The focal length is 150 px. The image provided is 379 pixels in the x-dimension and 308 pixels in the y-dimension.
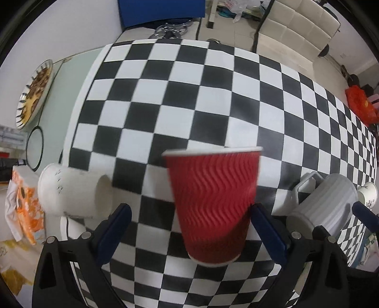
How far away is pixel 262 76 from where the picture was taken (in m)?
0.19

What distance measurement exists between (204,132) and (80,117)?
0.638ft

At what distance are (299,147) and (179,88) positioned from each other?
200mm

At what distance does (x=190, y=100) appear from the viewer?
0.18 m

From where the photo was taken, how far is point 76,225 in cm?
16.4

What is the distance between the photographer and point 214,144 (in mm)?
178

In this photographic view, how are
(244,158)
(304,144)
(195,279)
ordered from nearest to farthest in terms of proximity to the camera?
1. (244,158)
2. (195,279)
3. (304,144)

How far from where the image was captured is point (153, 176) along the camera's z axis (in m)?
0.17

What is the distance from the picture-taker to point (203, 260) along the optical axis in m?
0.11

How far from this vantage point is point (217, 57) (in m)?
0.19

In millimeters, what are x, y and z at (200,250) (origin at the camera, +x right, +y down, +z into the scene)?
(10, 85, 109)

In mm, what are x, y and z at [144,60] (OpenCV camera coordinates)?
(-71, -149, 192)

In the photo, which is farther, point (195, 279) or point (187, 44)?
point (187, 44)

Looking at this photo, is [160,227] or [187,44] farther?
[187,44]

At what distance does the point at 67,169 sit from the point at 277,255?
0.714 ft

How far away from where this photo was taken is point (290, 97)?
189 mm

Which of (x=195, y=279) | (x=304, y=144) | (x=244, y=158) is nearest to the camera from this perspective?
(x=244, y=158)

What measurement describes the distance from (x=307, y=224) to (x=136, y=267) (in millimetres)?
237

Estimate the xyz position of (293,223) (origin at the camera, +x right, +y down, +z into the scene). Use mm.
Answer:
(140, 91, 144)

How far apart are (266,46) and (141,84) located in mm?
760

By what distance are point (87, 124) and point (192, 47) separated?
0.20 m

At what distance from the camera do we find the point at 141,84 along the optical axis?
18.7cm

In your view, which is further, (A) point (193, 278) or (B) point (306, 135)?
(B) point (306, 135)
